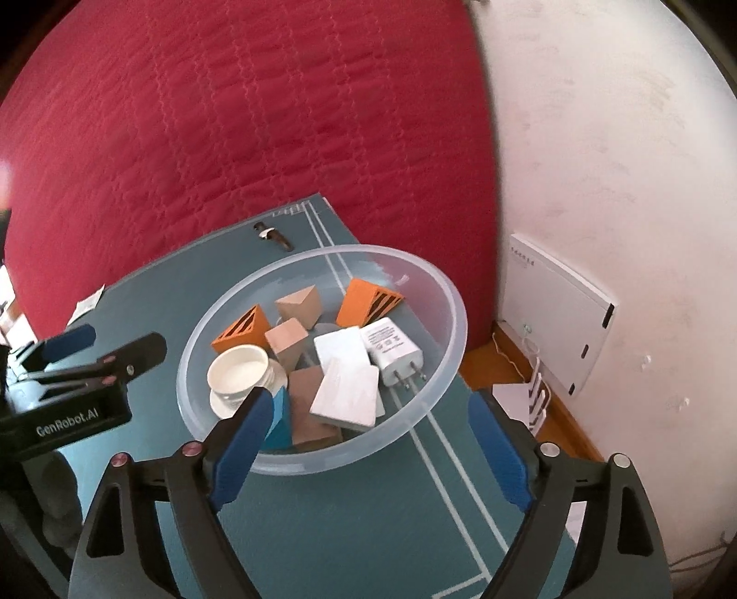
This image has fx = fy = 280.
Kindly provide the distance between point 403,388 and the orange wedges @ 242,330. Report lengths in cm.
Just about 14 cm.
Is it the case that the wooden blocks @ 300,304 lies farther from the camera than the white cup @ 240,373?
yes
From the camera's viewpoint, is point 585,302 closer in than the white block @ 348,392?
no
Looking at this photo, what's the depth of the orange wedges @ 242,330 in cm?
The depth is 22 cm.
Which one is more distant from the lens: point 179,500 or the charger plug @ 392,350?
The charger plug @ 392,350 is further.
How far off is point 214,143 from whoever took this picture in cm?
Point 214,143 sits about 48 cm away.
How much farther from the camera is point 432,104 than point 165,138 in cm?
I'd say 13 cm.
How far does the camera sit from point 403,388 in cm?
The camera is 19 cm from point 403,388.
